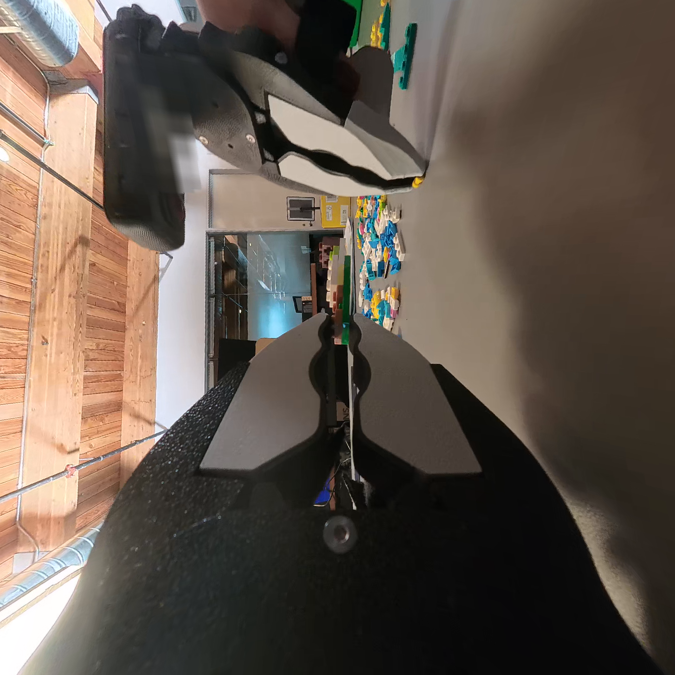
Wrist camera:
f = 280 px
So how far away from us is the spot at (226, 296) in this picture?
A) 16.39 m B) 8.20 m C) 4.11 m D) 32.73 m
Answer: C
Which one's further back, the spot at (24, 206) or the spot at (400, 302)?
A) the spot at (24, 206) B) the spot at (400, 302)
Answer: A
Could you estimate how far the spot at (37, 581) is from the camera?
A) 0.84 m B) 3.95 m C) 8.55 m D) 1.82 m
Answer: D
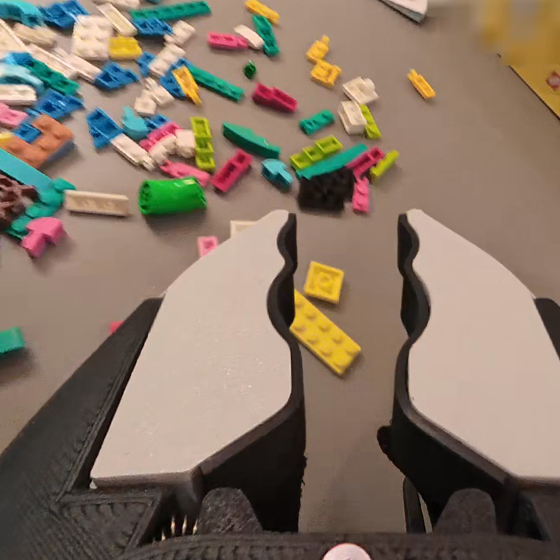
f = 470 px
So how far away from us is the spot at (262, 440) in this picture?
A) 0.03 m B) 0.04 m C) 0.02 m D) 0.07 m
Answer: D
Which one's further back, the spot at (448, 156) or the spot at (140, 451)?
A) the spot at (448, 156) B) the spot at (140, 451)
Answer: A
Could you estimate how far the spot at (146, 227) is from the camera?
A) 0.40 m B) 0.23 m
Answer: B
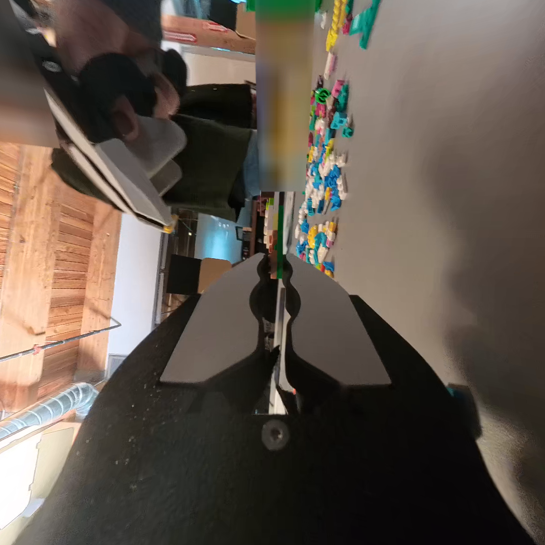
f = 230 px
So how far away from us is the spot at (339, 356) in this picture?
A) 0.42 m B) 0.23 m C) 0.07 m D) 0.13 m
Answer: C
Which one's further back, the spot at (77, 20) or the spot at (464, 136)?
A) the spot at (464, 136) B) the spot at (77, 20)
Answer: B
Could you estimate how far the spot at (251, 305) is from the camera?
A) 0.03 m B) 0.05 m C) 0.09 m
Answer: C
